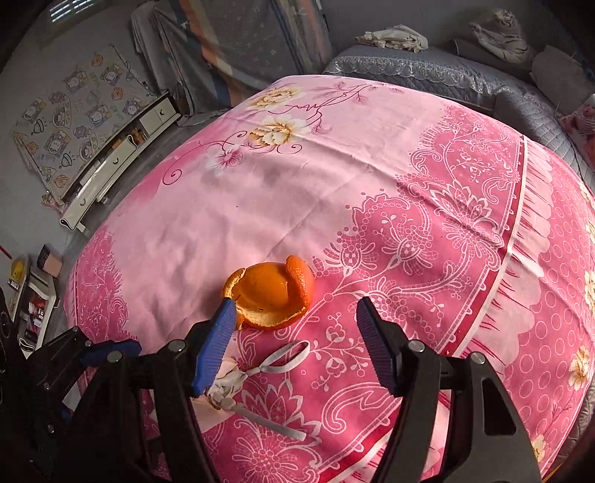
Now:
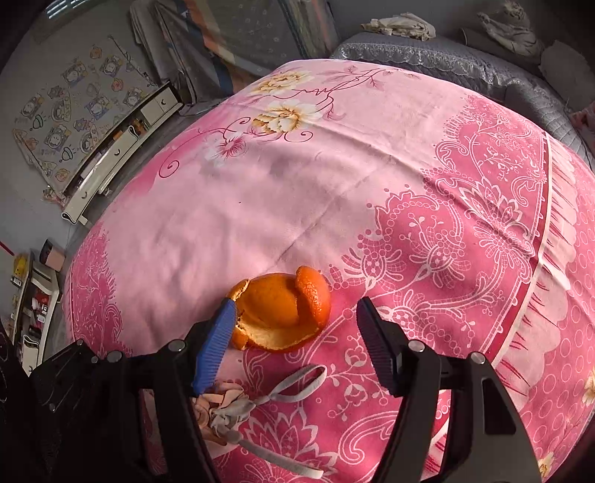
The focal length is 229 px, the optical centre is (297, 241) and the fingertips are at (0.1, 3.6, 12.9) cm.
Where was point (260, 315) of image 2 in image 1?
[254, 298]
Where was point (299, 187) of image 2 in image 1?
[288, 192]
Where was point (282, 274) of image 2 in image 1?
[274, 263]
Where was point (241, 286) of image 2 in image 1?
[239, 273]
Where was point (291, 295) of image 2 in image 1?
[282, 280]
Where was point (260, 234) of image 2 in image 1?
[254, 232]
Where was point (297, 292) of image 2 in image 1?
[287, 277]
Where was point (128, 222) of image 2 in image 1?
[133, 225]
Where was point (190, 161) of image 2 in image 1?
[192, 170]
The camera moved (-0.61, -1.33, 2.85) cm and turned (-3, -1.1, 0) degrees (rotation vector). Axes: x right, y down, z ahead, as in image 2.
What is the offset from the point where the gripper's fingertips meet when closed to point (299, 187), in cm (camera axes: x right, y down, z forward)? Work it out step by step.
Match in image 1: (288, 192)
Lens distortion: small
Corrected for the turn = (288, 192) rotated by (3, 1.1, 0) degrees = (292, 179)
Disparity in y = 179 - 187 = -8 px, too small to triangulate
Estimated depth ≈ 19.2 cm
Right of the camera ≈ 0.2 cm
Down from the camera ≈ -4.7 cm
Offset = (right, down, depth) - fingertips = (0.2, -4.7, 19.2) - (0.1, 3.6, 12.9) = (0.1, -8.3, 6.3) cm
If I closed now, would that point be between the fingertips? no
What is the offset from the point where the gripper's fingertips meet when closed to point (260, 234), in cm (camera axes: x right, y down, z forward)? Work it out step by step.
Match in image 1: (254, 232)
Lens distortion: small
Corrected for the turn = (254, 232) rotated by (3, 1.1, 0) degrees = (258, 220)
Disparity in y = 220 - 234 = -14 px
Pixels from centre = 220 - 241 = -21 px
Depth = (focal length × move down - pixels from centre × move ahead) / disparity = (229 × (-1.33) - (-21) × 2.85) / (-14) = (-304.57 - (-59.85)) / (-14) = -244.72 / (-14) = 17.5 cm
Right of the camera = (x - centre x) × depth / focal length = (260 - 297) × 17.5 / 229 = -2.8 cm
Down from the camera = (y - centre y) × depth / focal length = (234 - 241) × 17.5 / 229 = -0.5 cm
Offset = (right, down, depth) - fingertips = (-2.8, -0.5, 17.5) - (0.1, 3.6, 12.9) = (-2.9, -4.1, 4.6) cm
If I closed now, would that point be between the fingertips? no
